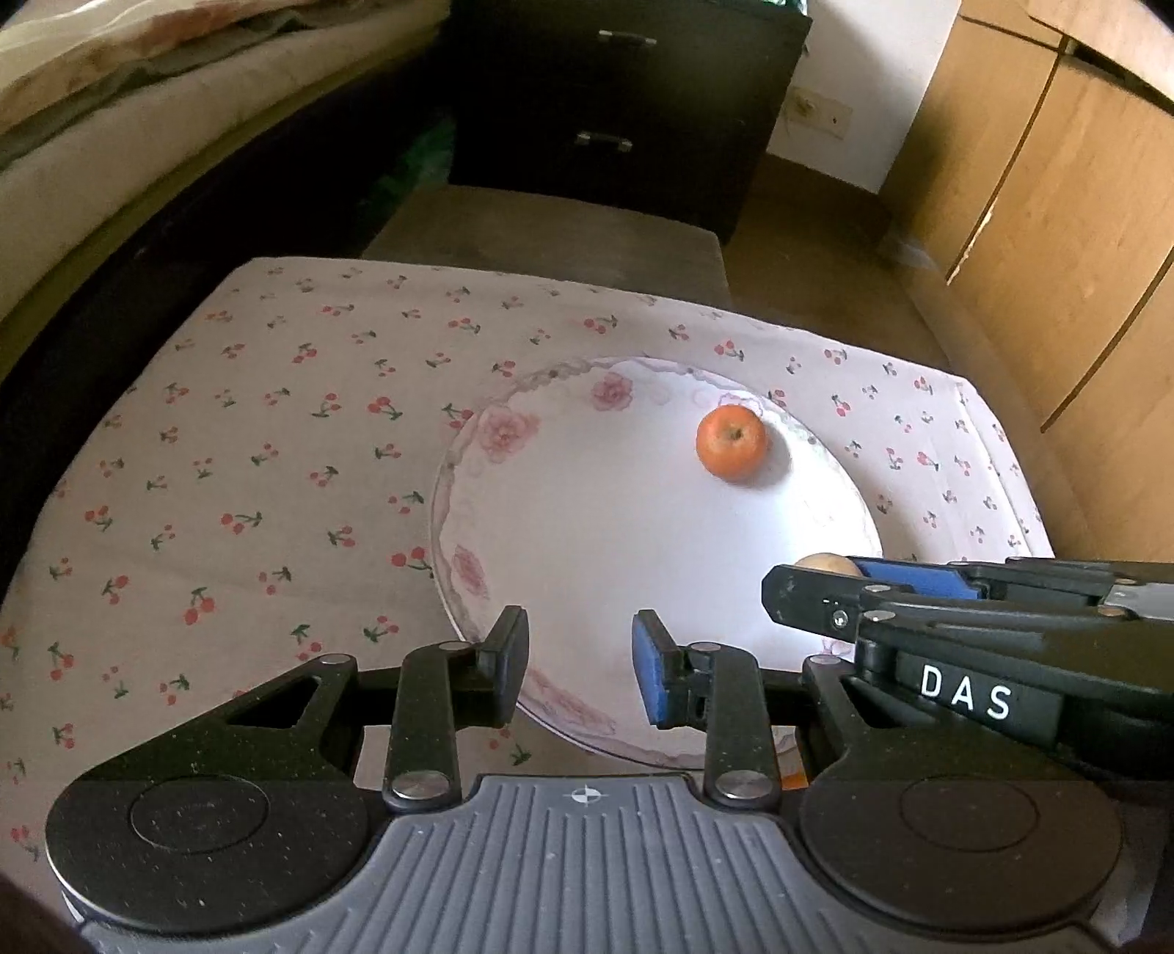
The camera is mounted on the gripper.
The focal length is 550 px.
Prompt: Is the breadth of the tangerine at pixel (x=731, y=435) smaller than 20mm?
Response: No.

